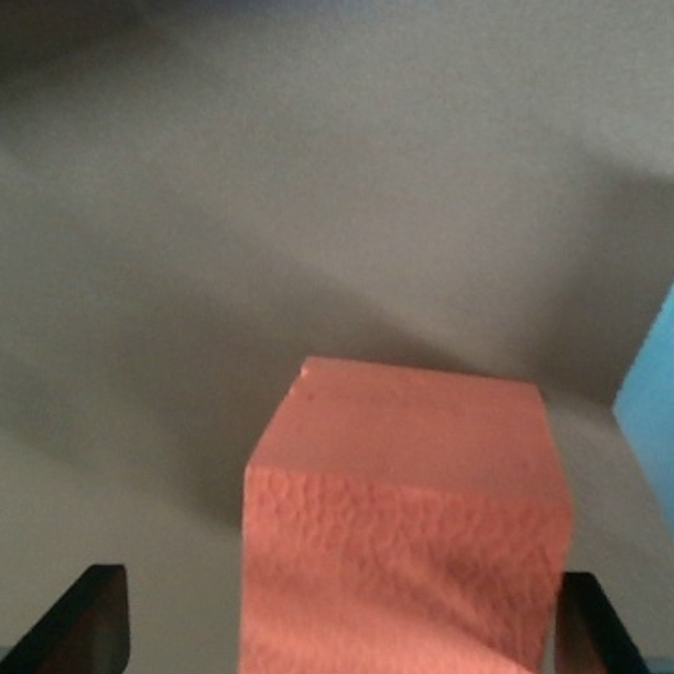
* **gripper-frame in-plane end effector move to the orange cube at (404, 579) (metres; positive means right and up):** +0.013, +0.021
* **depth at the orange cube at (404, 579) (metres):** 0.130
